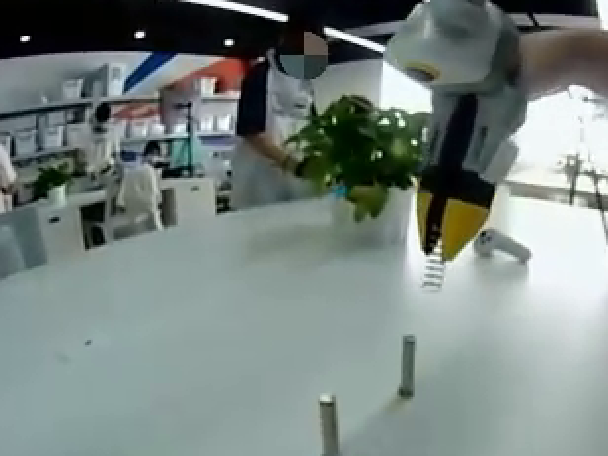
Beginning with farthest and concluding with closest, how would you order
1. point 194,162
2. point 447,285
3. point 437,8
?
point 194,162
point 447,285
point 437,8

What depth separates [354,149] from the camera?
34.10 inches

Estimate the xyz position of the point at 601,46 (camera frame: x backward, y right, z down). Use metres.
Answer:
(-0.256, 0.222, -0.163)

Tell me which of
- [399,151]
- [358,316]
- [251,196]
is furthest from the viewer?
[251,196]

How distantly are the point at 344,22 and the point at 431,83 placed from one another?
5865mm

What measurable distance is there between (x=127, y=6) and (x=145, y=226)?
11.332 ft

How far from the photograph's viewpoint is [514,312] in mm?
515

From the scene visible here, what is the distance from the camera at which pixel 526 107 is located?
0.254m

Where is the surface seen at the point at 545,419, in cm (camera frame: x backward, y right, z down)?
(-28.5, 20.2, 16.2)

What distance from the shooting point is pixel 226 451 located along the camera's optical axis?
295 millimetres

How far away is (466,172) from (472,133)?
30mm

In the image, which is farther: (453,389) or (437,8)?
(453,389)

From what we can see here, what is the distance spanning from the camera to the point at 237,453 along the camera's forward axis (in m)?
0.291

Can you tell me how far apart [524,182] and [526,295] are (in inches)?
134.00

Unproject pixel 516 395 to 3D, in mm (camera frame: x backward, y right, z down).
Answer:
(-327, 192, 154)

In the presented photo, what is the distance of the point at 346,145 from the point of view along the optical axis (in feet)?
2.866

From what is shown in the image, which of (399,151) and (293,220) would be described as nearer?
(399,151)

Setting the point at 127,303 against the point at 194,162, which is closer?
the point at 127,303

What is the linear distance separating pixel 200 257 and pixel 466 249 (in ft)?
1.913

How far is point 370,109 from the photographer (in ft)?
2.967

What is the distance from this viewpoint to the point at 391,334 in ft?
1.570

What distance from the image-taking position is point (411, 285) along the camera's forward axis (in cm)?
65.3

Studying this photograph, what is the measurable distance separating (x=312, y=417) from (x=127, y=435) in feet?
0.559
